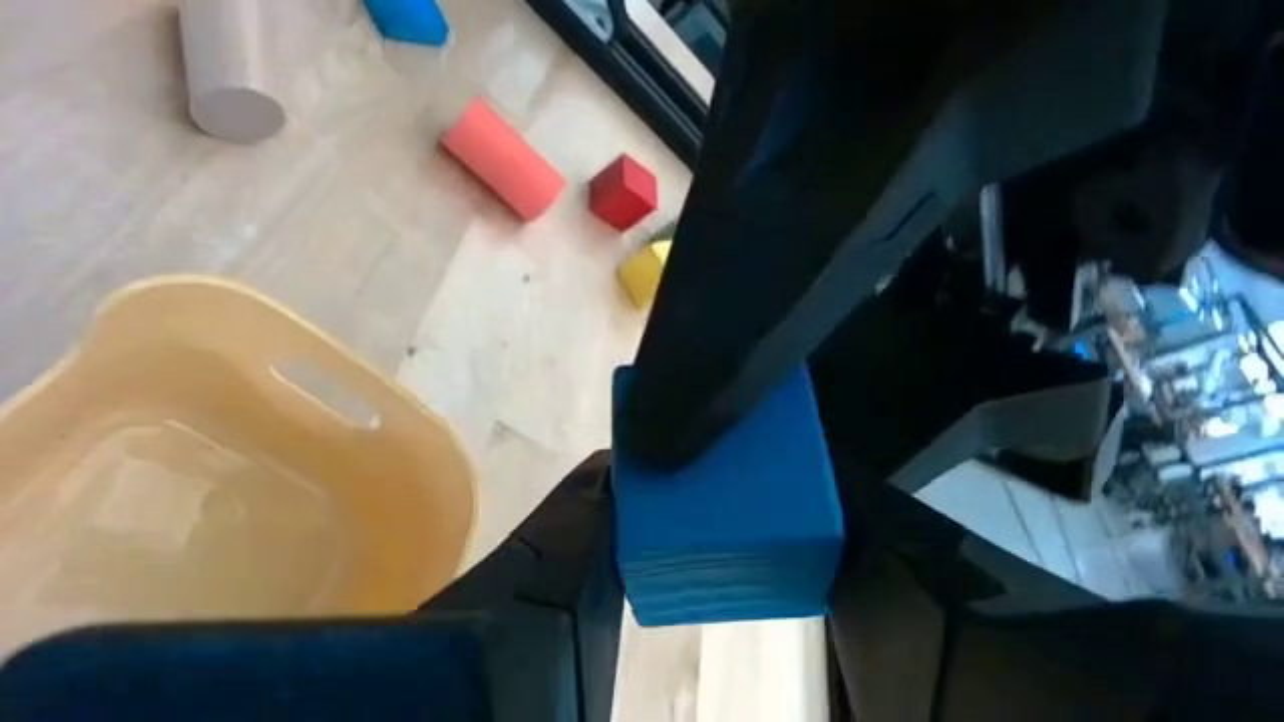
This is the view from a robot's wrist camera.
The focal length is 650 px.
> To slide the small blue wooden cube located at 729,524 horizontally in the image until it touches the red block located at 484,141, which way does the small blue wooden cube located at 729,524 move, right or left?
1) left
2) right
1)
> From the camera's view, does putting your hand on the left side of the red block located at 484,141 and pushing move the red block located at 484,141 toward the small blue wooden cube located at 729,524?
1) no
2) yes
2)
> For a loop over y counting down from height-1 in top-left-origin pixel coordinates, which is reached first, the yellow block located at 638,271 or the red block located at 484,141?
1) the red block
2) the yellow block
2)
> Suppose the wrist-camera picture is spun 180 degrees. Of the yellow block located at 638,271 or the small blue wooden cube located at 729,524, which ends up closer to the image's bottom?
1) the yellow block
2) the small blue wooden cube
1)
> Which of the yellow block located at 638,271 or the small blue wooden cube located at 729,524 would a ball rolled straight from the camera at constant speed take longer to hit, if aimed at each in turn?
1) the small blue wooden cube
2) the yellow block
2)
